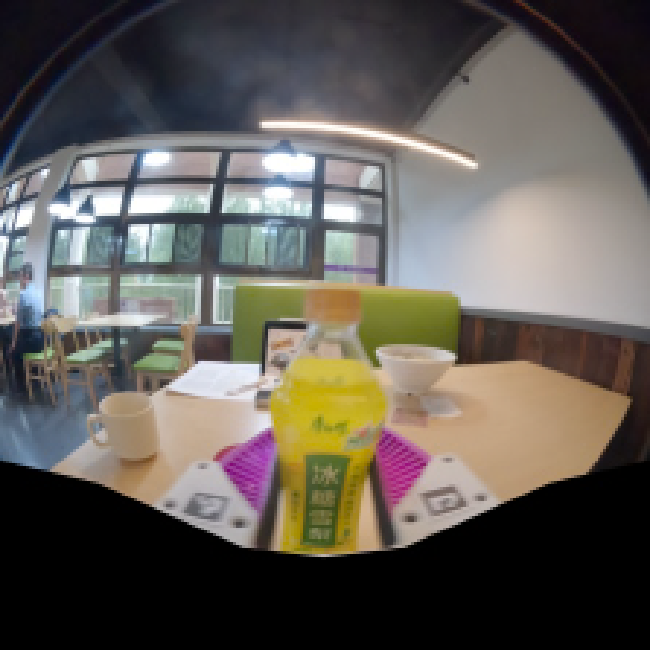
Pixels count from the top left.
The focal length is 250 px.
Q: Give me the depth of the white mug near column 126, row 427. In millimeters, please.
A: ~214 millimeters
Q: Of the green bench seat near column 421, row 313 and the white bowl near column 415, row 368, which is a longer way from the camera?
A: the green bench seat
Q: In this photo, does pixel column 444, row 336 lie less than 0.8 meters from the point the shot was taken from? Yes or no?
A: no
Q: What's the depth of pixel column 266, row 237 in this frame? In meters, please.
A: ~3.077 meters
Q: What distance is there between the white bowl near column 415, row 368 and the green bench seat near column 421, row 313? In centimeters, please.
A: ~99.8 centimeters
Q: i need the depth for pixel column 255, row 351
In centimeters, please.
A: ~128.8 centimeters
